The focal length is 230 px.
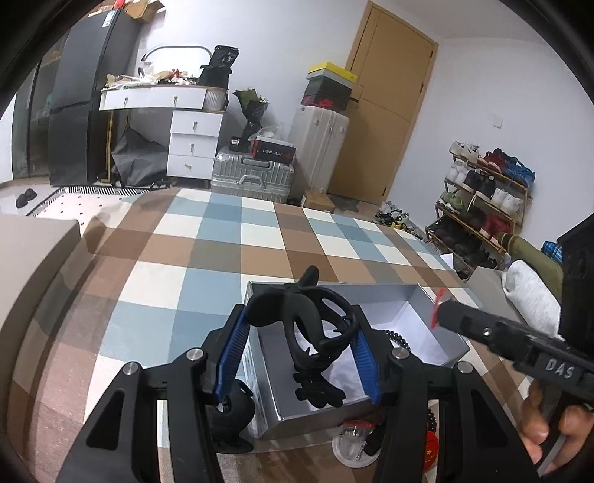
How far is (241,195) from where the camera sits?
1285 millimetres

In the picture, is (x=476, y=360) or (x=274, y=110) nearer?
(x=476, y=360)

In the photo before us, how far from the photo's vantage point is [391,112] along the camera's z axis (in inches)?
69.92

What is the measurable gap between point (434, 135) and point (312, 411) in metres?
2.347

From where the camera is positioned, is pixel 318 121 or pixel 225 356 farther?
pixel 318 121

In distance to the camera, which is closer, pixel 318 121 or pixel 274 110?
pixel 318 121

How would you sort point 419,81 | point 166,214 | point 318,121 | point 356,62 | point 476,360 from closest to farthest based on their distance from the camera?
point 476,360 < point 166,214 < point 318,121 < point 356,62 < point 419,81

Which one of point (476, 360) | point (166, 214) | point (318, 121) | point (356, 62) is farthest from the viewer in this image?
point (356, 62)

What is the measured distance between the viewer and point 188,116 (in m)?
1.127

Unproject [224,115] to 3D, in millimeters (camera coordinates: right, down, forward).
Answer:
(-503, -961, 1319)

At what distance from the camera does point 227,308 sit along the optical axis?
0.209m

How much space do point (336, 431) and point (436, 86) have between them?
2651 millimetres

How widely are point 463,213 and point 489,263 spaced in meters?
0.391

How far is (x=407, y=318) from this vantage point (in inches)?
9.18

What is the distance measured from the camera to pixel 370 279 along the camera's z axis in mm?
326

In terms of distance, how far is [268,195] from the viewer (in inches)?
52.08

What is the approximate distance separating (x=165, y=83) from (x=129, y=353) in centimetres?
161.9

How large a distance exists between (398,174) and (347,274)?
226.3 centimetres

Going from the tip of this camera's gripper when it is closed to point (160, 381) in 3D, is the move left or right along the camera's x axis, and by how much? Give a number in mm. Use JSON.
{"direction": "left", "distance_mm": 50}

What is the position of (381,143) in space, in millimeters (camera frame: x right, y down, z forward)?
(837, -1086, 1965)

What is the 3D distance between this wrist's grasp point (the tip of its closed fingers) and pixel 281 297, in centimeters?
2.6

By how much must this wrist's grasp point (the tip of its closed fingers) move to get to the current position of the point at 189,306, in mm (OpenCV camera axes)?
(-101, 15, 65)

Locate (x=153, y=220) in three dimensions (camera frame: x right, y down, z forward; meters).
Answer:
(-0.214, -0.050, 0.291)

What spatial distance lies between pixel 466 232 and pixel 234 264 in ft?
5.737

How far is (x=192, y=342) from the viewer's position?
6.53 inches

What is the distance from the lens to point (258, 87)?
1.441m

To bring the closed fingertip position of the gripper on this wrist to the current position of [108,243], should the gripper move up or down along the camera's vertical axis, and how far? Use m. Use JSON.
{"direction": "up", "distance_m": 0.049}
